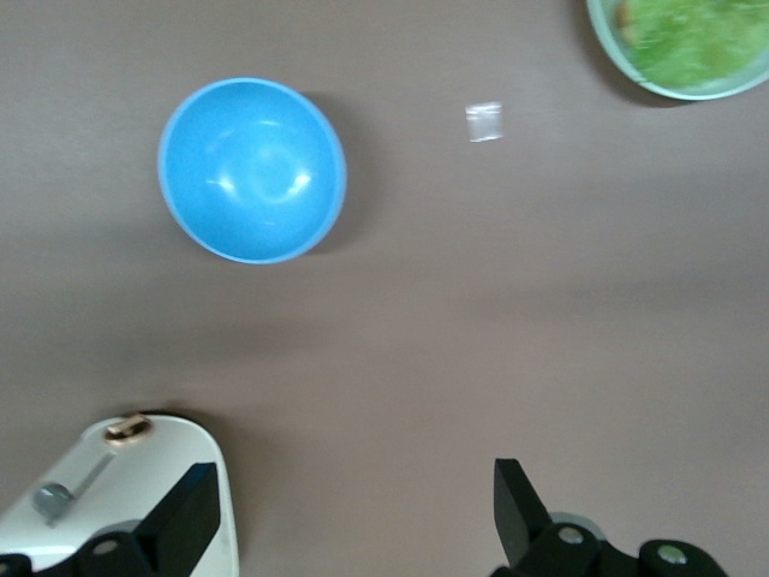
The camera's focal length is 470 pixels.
Operator: Shift needed to aim at the blue bowl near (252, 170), excluding any forward motion, in mm?
Robot: left: 102, up: 144
Operator: Shift needed to aim at the toaster, excluding any forward motion, in mm?
Robot: left: 186, down: 100
Operator: What is the remaining forward travel for the fingers to reach the blue bowl, in mm? Just the number.
Robot: 233
Operator: Determine the axial distance between the fingertips and the toaster. Report lengths in mm. Just the number.
Robot: 168
